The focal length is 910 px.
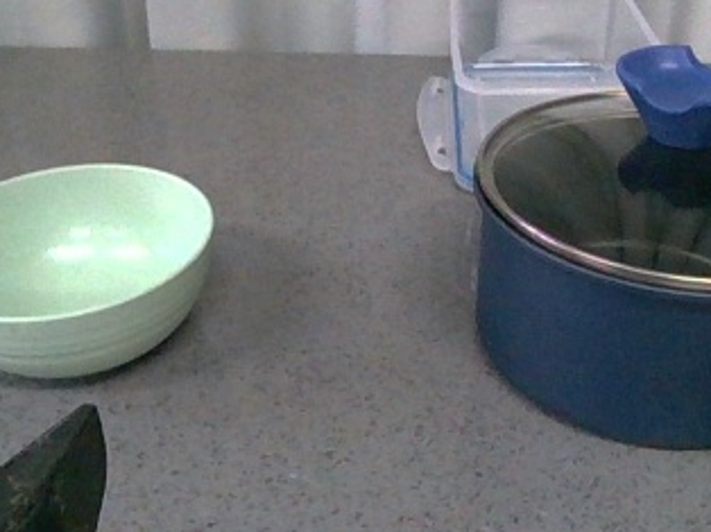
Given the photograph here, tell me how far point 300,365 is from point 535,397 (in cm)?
10.8

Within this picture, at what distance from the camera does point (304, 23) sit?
0.778 m

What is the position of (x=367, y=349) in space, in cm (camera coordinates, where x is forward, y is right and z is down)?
(42.6, 0.6, 3.9)

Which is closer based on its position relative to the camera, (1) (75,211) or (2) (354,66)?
(1) (75,211)

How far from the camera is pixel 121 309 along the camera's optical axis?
1.226ft

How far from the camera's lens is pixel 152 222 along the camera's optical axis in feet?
1.549

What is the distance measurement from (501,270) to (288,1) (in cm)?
47.4

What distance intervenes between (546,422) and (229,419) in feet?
0.441

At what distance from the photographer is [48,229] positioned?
467mm

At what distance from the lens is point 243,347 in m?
0.430

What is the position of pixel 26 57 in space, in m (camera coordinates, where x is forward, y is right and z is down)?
(0.773, -0.282, -0.179)

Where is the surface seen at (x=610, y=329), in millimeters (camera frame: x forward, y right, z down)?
(337, 96, 24)

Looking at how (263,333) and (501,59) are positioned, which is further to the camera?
(501,59)

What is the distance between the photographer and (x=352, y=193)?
1.824 feet

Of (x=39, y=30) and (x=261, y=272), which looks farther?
(x=39, y=30)

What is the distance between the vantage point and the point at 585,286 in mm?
332

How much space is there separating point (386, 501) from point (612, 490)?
8.8 centimetres

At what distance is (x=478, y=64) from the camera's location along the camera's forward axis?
28.74 inches

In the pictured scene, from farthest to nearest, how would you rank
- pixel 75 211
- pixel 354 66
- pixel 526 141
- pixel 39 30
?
1. pixel 39 30
2. pixel 354 66
3. pixel 75 211
4. pixel 526 141

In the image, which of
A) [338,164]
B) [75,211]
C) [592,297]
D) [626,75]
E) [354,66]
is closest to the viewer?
[592,297]

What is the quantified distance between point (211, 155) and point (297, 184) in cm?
7.4

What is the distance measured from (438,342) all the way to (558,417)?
2.81 inches

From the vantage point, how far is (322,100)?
677 millimetres
